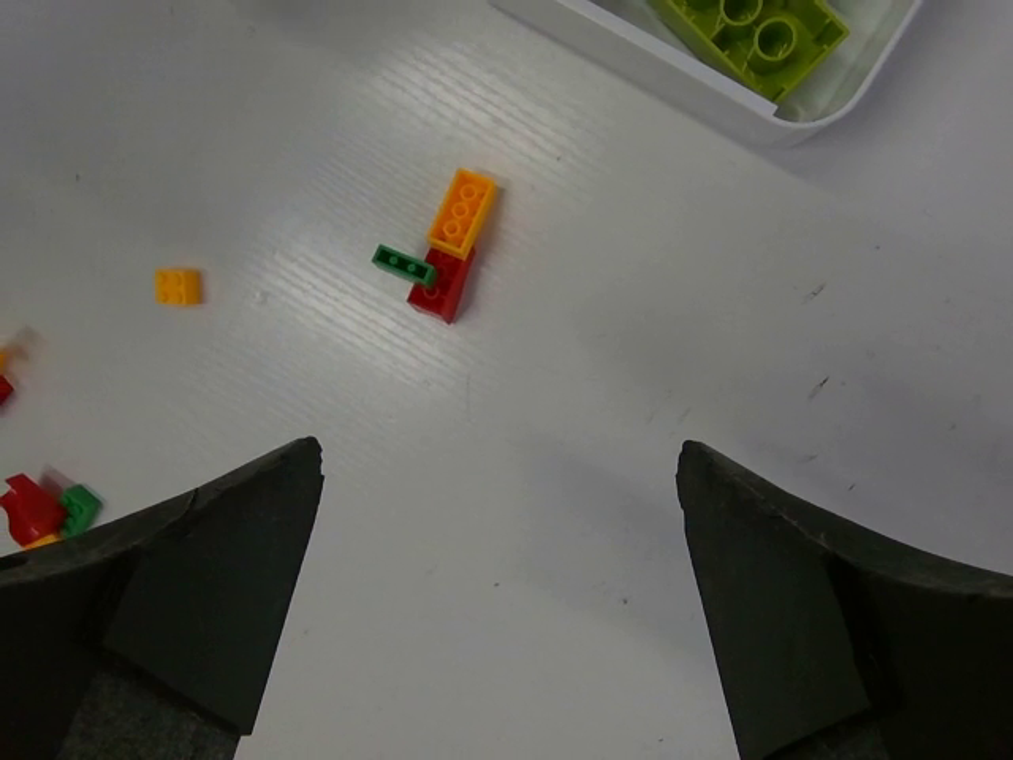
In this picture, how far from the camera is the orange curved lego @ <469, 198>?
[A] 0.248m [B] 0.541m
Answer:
A
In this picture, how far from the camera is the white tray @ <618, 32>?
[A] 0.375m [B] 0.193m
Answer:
B
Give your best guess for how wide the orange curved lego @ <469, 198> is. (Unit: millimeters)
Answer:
18mm
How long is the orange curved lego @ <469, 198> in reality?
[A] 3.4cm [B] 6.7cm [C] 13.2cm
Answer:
A
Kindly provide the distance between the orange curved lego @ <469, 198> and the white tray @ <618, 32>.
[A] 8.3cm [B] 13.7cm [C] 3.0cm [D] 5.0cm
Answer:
A
